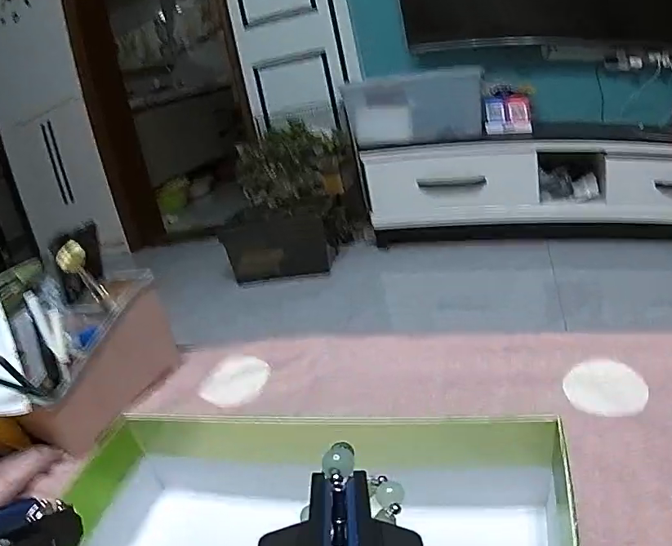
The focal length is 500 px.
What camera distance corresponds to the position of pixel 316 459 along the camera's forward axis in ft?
0.92

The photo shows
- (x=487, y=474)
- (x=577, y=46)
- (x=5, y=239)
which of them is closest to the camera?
(x=487, y=474)

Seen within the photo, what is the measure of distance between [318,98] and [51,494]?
73.70 inches

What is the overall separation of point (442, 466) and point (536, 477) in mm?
55

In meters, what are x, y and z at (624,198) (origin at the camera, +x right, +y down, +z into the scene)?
(0.973, -0.290, 1.508)

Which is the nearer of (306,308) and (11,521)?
(11,521)

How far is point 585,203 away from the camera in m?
1.57

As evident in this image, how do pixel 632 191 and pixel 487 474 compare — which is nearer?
pixel 487 474

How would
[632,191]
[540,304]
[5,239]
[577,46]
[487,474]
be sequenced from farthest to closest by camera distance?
[5,239], [577,46], [632,191], [540,304], [487,474]

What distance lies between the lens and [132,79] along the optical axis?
3.50 metres

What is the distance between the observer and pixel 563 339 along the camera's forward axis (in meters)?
0.41

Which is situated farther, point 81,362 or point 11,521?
point 81,362

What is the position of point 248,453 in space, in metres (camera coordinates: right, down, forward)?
(-0.054, 0.110, 0.292)

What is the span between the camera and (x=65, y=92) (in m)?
2.29

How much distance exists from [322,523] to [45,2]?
2.96 m

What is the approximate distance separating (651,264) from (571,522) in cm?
157.8

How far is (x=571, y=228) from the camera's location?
1650mm

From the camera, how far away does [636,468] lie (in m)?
0.27

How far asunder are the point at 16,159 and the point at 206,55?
1.79 meters

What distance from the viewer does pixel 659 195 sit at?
1.46 meters

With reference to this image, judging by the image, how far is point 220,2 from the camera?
1892 mm

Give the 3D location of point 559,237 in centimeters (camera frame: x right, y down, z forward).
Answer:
(79.8, -15.2, 168.5)

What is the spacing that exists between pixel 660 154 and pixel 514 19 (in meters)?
0.70
